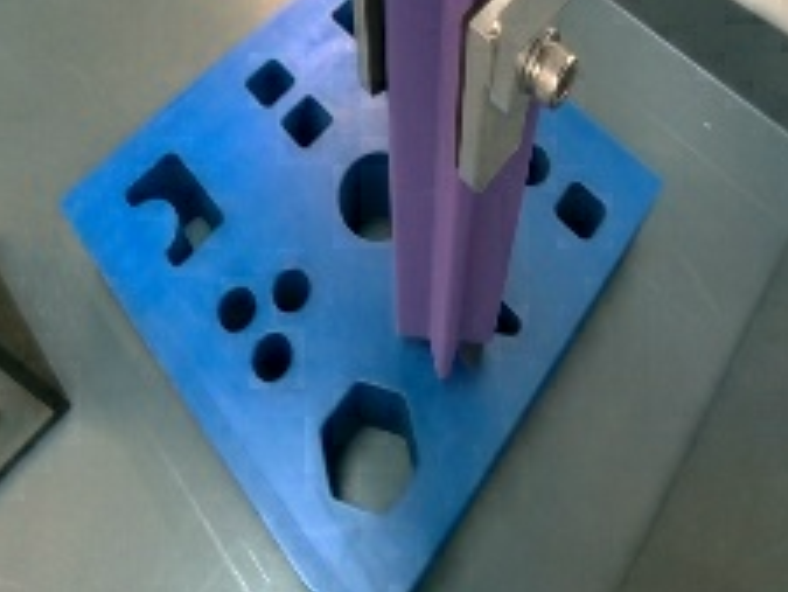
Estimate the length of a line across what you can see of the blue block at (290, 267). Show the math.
Physical size ≈ 23.6 cm
Edge pixels: (116, 153), (520, 418)
Size in the image = √((520 − 116)² + (418 − 153)²) = 483 px
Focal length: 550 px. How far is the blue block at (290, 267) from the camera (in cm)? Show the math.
Distance = focal length × physical size ÷ size in the image = 550 × 23.6 ÷ 483 = 26.9 cm
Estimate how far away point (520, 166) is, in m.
0.159
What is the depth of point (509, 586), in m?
0.257
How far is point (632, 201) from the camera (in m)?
0.288
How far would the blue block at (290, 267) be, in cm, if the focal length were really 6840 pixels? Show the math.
Distance = focal length × physical size ÷ size in the image = 6840 × 23.6 ÷ 483 = 334.2 cm
